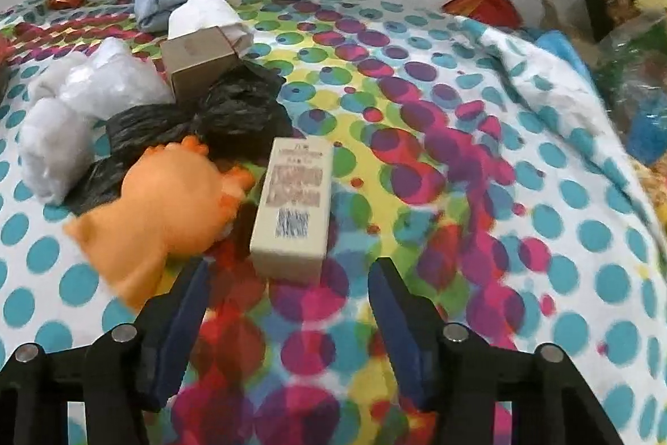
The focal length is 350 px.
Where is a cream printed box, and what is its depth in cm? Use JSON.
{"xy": [295, 209], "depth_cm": 14.1}
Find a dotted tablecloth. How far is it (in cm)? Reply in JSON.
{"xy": [5, 244], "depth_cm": 16.1}
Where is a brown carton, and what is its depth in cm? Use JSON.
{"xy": [199, 55], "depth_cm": 19.4}
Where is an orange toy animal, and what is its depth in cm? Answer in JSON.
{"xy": [162, 209], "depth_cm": 13.1}
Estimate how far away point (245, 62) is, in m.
0.192
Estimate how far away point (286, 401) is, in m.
0.116
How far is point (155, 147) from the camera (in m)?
0.172
